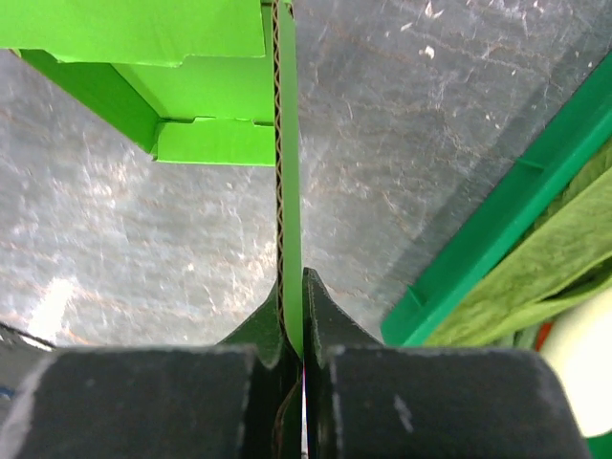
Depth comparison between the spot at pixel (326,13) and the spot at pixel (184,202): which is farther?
The spot at pixel (184,202)
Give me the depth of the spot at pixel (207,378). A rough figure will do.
About 32 millimetres
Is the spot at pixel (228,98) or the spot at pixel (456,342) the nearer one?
The spot at pixel (228,98)
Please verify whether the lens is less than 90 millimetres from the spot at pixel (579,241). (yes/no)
No
